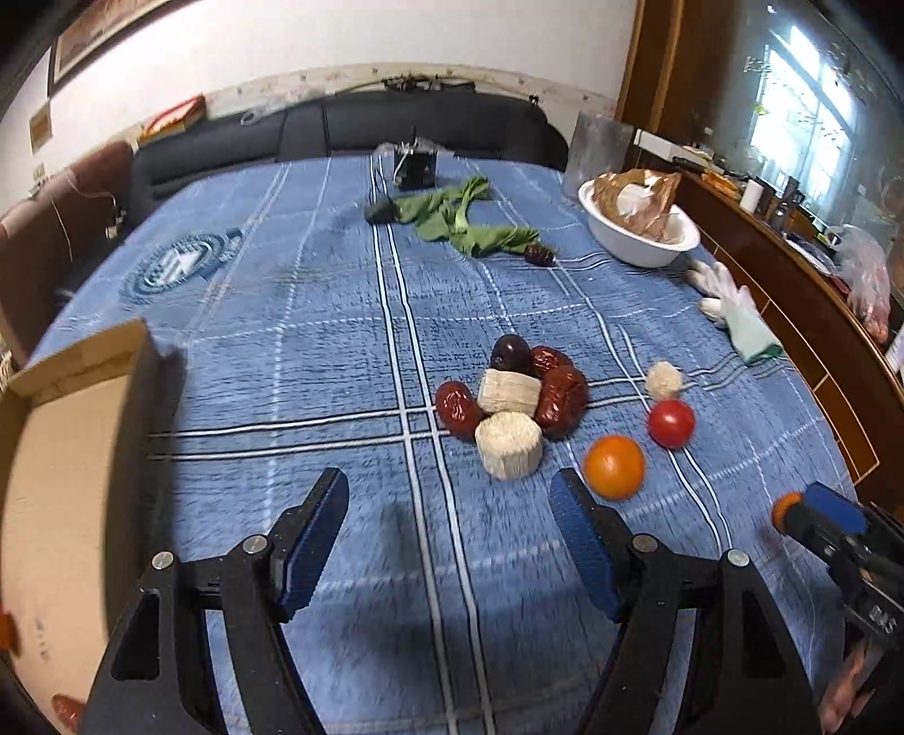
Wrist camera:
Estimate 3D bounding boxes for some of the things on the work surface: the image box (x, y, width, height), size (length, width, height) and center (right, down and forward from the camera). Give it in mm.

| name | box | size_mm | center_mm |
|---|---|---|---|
| beige cylindrical chunk | [475, 412, 68, 68] | [31, 29, 21] | [26, 38, 163] |
| beige cylindrical chunk | [477, 369, 65, 47] | [31, 18, 22] | [29, 17, 182] |

